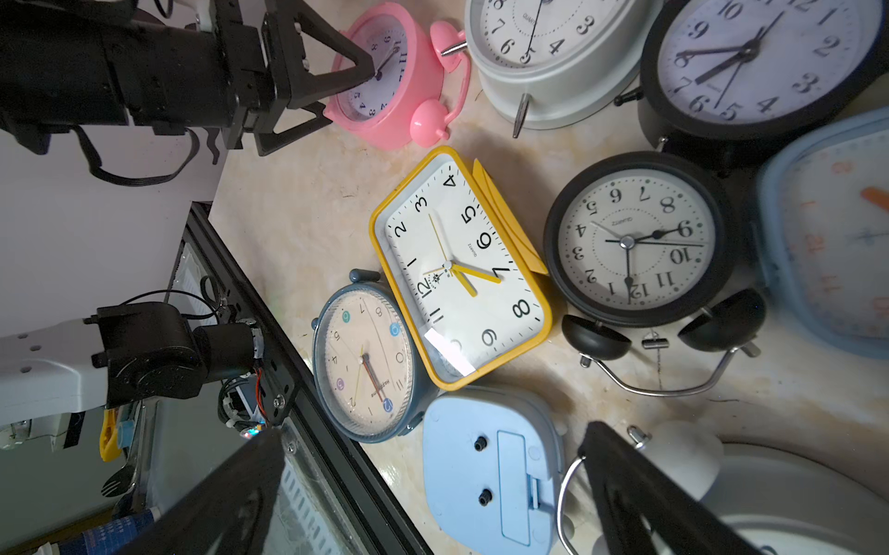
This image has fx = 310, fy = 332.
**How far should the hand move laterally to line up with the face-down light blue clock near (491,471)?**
1.4 inches right.

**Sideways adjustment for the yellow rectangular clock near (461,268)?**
0.7 inches right.

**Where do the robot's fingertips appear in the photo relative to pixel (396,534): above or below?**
Above.

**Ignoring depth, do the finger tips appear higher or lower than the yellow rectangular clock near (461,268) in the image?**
Lower.

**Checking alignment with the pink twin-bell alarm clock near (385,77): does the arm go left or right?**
Left.

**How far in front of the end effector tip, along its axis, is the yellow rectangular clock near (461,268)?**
Approx. 5.4 inches.

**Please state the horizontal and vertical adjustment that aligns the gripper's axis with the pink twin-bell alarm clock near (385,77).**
1.7 inches left / 4.1 inches up.

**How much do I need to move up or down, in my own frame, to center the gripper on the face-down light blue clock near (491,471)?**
4.2 inches down.

